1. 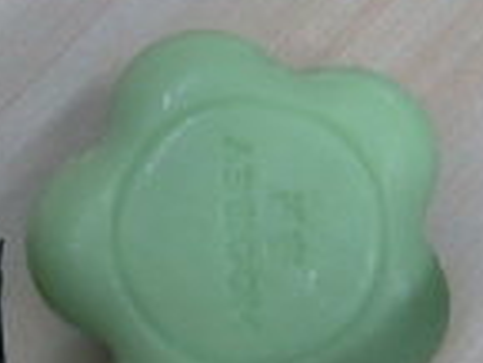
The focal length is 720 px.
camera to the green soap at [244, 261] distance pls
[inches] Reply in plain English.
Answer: Estimated at 3.9 inches.
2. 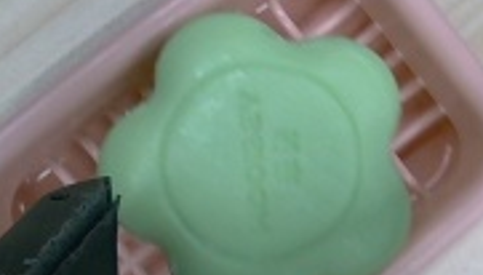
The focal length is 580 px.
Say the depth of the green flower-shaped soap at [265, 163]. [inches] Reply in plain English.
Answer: It's about 4.4 inches away.
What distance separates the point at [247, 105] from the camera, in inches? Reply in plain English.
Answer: Somewhere near 4.5 inches.
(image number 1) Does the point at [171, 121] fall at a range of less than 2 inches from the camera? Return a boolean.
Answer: false
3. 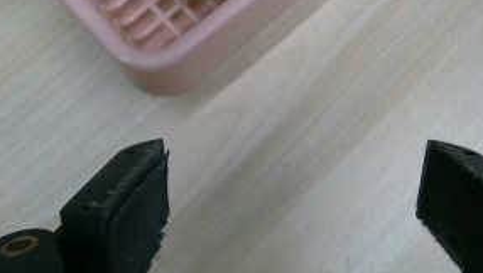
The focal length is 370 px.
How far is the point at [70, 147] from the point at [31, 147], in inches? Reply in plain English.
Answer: Looks like 0.7 inches.
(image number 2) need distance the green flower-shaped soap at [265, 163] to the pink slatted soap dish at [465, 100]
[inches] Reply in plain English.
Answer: Roughly 2.2 inches in a straight line.
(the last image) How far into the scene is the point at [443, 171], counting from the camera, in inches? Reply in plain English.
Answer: That's 3.4 inches.
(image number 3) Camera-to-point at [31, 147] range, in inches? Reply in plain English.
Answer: It's roughly 6.5 inches from the lens.
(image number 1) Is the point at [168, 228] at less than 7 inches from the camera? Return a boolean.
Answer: true
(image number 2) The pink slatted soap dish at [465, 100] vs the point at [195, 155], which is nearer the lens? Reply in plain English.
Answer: The point at [195, 155], I think.
